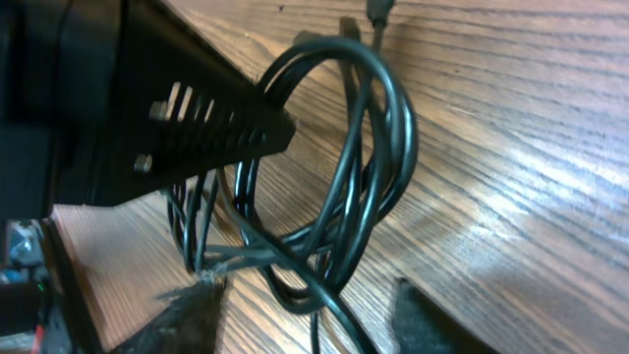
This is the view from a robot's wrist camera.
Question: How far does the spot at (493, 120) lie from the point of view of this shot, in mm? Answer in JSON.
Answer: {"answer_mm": 160}

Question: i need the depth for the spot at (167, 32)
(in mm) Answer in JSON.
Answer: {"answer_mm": 86}

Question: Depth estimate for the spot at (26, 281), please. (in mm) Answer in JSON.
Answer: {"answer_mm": 384}

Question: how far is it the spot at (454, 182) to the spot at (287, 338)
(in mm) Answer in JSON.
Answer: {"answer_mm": 146}

